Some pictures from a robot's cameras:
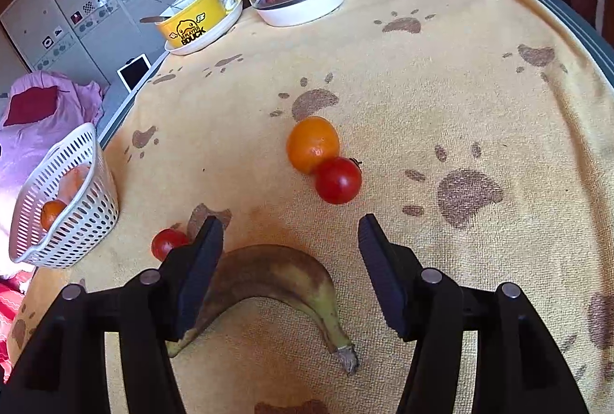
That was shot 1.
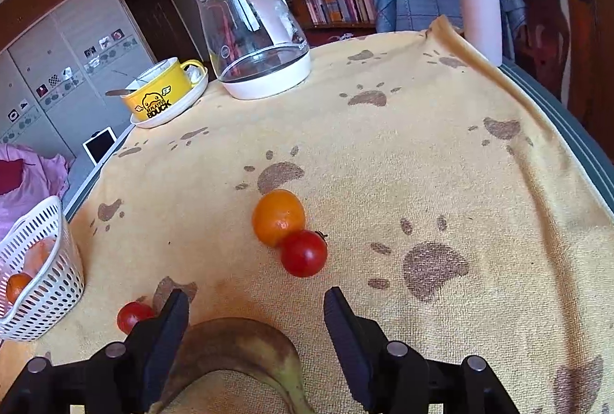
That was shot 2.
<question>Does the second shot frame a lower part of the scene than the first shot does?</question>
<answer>No</answer>
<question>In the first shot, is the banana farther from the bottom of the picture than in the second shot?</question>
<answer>Yes</answer>
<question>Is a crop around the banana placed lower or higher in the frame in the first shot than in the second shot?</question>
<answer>Higher</answer>
